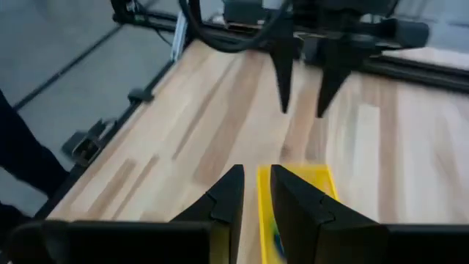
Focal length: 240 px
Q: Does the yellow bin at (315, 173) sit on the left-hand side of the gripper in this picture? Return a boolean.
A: False
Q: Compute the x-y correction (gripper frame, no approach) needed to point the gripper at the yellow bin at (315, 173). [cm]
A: Right 13.0 cm; down 15.5 cm
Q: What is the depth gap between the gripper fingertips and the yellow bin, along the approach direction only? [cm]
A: Approx. 26.8 cm
